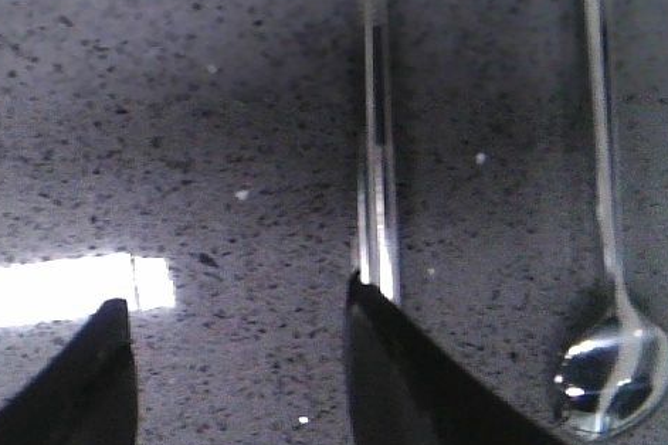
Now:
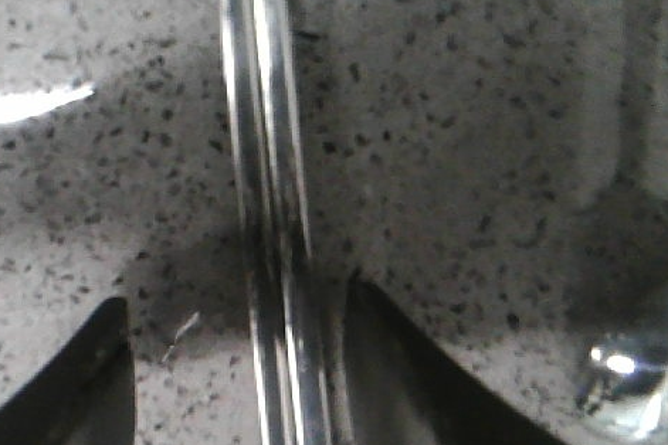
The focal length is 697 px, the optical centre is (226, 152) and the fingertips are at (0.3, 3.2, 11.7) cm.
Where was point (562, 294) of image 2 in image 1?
[541, 340]
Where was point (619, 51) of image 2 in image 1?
[562, 199]
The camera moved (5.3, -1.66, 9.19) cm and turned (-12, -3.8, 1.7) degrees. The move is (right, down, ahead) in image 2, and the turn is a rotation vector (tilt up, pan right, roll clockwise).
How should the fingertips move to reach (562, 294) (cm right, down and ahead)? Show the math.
Same point in image 1: (541, 340)
Lens distortion: small
Without the rotation = (541, 340) rotated by (12, 3.8, -1.7) degrees = (590, 183)
Disparity in y = 183 - 294 = -111 px
Pixels from centre = 183 - 152 = 31 px
Depth = (focal length * move down - pixels from centre * move ahead) / disparity = (697 * (-1.66) - 31 * 9.19) / (-111) = (-1157.02 - 284.89) / (-111) = -1441.91 / (-111) = 13.0 cm
Right of the camera = (x - centre x) * depth / focal length = (562 - 226) * 13.0 / 697 = 6.3 cm
Down from the camera = (y - centre y) * depth / focal length = (294 - 152) * 13.0 / 697 = 2.6 cm
From the fingertips = (right, down, depth) - fingertips = (6.3, 2.6, 13.0) - (0.3, 3.2, 11.7) = (6.0, -0.6, 1.3) cm
Between the fingers? no
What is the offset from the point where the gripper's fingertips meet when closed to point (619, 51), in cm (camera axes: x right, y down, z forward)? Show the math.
Same point in image 1: (562, 199)
Lens distortion: small
Without the rotation = (562, 199) rotated by (12, 3.8, -1.7) degrees = (624, 40)
Disparity in y = 40 - 51 = -11 px
Pixels from centre = 40 - 152 = -112 px
Depth = (focal length * move down - pixels from centre * move ahead) / disparity = (697 * (-1.66) - (-112) * 9.19) / (-11) = (-1157.02 - (-1029.28)) / (-11) = -127.74 / (-11) = 11.6 cm
Right of the camera = (x - centre x) * depth / focal length = (619 - 226) * 11.6 / 697 = 6.5 cm
Down from the camera = (y - centre y) * depth / focal length = (51 - 152) * 11.6 / 697 = -1.7 cm
From the fingertips = (right, down, depth) - fingertips = (6.5, -1.7, 11.6) - (0.3, 3.2, 11.7) = (6.2, -4.9, -0.1) cm
Between the fingers? no
